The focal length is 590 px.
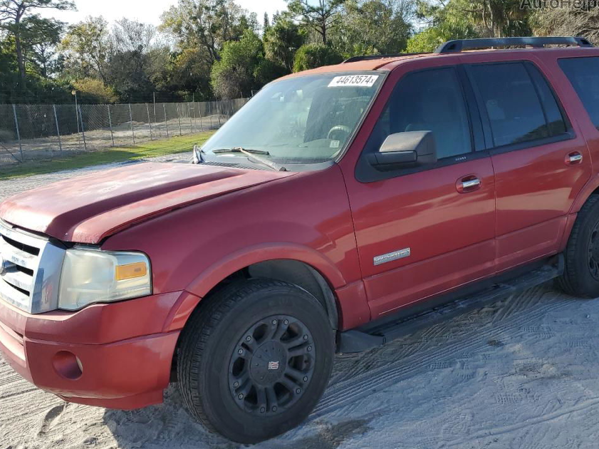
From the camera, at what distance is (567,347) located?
4.17 meters

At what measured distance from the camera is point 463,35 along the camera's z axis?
45397 mm

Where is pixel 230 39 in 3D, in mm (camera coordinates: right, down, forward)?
(-7774, -21020, 69241)

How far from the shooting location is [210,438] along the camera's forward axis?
3383 mm

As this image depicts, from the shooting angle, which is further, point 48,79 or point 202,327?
point 48,79

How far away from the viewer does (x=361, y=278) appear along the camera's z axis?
355 centimetres

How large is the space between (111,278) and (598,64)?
14.7 ft

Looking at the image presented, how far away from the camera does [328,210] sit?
3.36m

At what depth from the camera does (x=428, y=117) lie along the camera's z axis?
3.94 metres

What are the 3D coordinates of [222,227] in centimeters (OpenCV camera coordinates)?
(-39, 1, 304)

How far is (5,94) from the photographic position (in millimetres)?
43812

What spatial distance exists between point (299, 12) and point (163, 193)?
244ft

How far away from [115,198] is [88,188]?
46 cm

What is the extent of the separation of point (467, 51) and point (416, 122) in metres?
1.20

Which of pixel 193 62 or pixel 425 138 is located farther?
pixel 193 62

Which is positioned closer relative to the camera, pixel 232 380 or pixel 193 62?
pixel 232 380

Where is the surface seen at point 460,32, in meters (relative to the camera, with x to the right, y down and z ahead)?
(12.49, -14.85, 46.27)

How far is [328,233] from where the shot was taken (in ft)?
11.0

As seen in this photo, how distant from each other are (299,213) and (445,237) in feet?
3.77

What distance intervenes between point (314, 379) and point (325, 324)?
1.06 ft

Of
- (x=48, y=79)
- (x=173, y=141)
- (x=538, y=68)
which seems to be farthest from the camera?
(x=48, y=79)

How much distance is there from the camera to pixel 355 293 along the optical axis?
3546 mm

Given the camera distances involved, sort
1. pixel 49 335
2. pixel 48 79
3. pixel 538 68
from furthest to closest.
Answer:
pixel 48 79, pixel 538 68, pixel 49 335
